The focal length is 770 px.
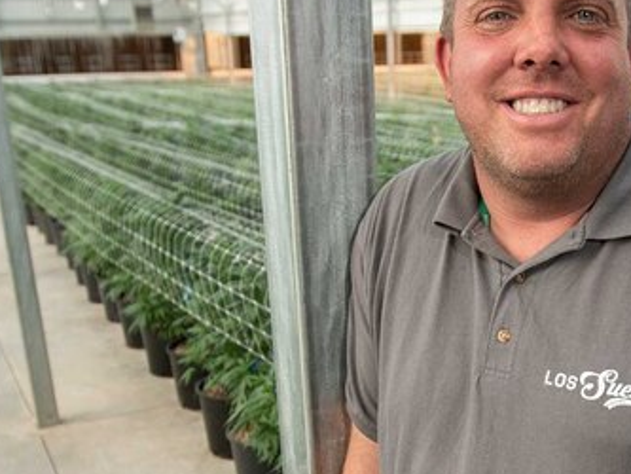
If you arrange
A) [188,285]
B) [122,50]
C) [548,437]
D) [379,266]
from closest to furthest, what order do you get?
[548,437] → [379,266] → [188,285] → [122,50]

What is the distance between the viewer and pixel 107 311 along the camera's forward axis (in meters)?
5.58

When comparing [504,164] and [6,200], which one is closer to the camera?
[504,164]

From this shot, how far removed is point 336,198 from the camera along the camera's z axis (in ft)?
3.93

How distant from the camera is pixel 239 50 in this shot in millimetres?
32928

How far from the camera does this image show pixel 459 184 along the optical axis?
1.12 meters

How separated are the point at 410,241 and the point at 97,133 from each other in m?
7.59

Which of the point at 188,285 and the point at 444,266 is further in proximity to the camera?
the point at 188,285

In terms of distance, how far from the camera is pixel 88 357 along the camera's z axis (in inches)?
195

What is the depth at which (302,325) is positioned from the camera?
1.21 metres

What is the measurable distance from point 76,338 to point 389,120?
564cm

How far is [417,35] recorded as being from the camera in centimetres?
2309

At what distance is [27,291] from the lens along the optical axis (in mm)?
3988

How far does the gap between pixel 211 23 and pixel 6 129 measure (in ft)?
98.2

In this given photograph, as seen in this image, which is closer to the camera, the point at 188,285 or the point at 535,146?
the point at 535,146

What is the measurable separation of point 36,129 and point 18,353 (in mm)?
6156

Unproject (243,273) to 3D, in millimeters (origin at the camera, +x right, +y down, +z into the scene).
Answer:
(-302, 154, 3160)

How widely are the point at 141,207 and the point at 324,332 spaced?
3.19m

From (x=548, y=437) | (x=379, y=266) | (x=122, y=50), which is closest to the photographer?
(x=548, y=437)

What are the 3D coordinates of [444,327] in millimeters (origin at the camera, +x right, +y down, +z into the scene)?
(172, 124, 1070)

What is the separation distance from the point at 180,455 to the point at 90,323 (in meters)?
2.21

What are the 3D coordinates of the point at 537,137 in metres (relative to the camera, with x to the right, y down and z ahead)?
(0.27, -0.12, 0.98)

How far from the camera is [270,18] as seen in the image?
3.58 feet
